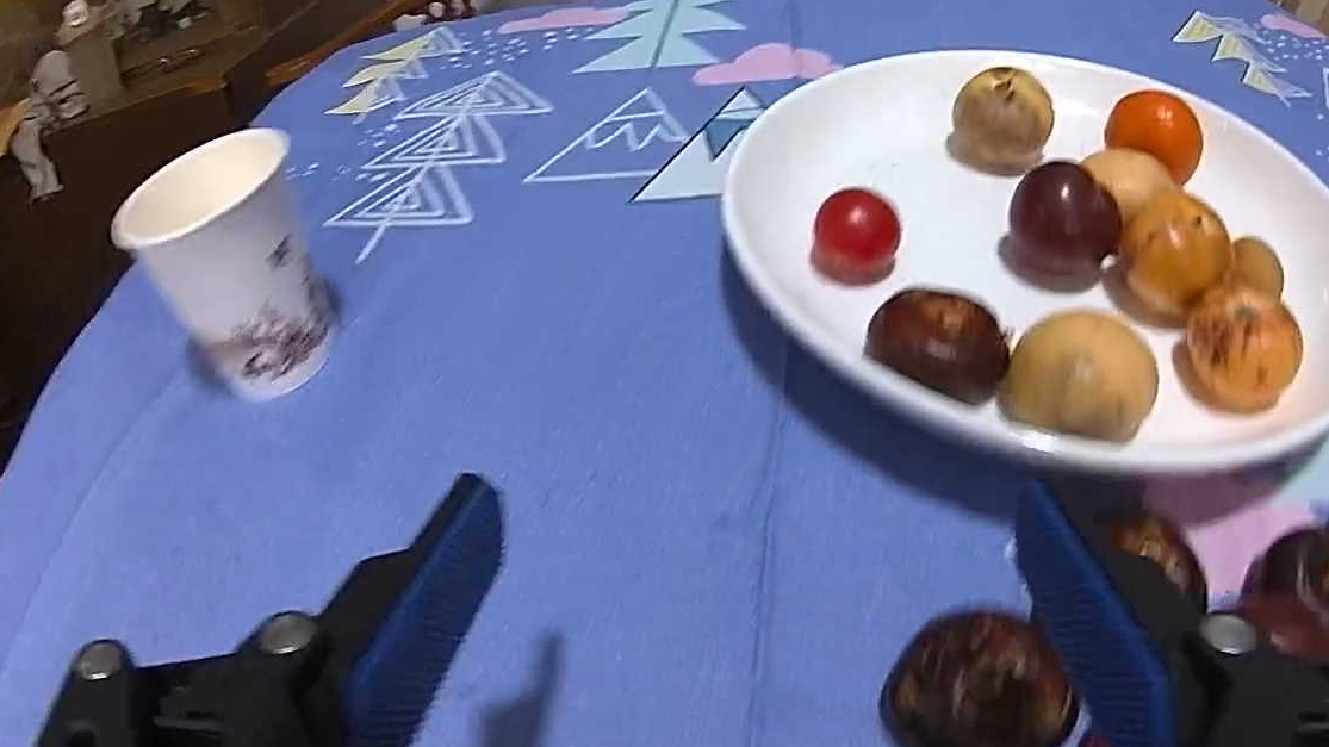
**How much is the width of the red tomato near (857,230)?**
About 2.9 centimetres across.

**How far into the scene is the white oval plate, counting from the camera?**
The camera is 32.5 centimetres from the white oval plate.

**Compute the depth of the red tomato near (857,230) in camera coordinates.**
Looks like 24.1 centimetres.

